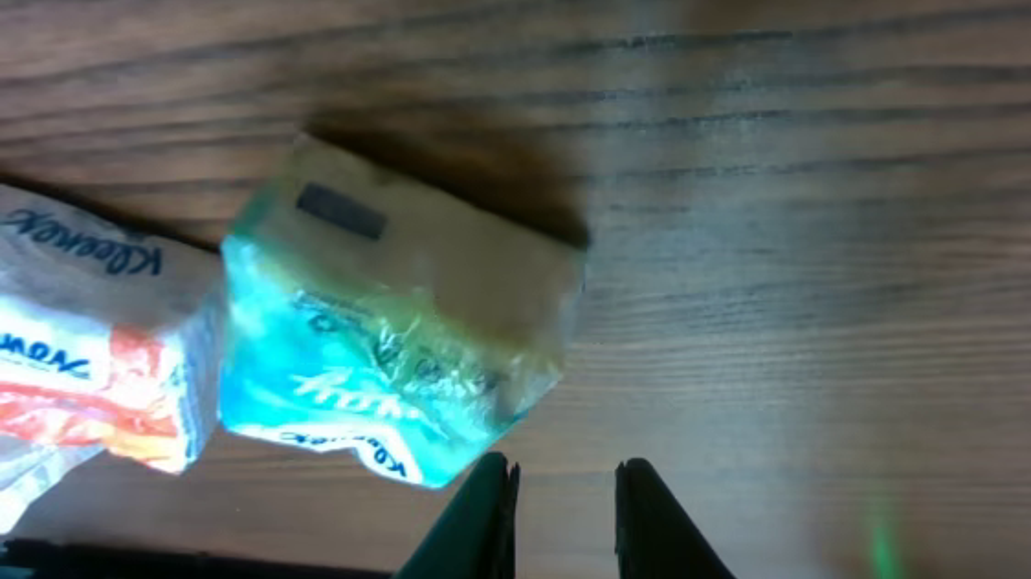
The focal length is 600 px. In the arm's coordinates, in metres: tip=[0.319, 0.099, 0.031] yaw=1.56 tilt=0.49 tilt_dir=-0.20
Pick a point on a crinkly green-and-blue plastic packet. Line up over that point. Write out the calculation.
Crinkly green-and-blue plastic packet: at (400, 295)
Spot straight below the gripper: (601, 298)
Offset right in the picture ≈ -0.027 m
Offset up in the picture ≈ 0.027 m
Picture right, in the arm's axes = (cos(yaw), sin(yaw)) = (cos(1.56), sin(1.56)) = (0.011, 1.000)
Picture up, in the arm's axes = (-sin(yaw), cos(yaw)) = (-1.000, 0.011)
Move = offset right × picture right + offset up × picture up = -0.027 × (0.011, 1.000) + 0.027 × (-1.000, 0.011) = (-0.027, -0.027) m
Target = tip + move = (0.319, 0.099) + (-0.027, -0.027) = (0.292, 0.072) m
Length of the move = √((-0.027)² + (-0.027)²) = 0.038 m
Lined up before moving (within 0.02 m)? 0.038 ≥ 0.02, so no
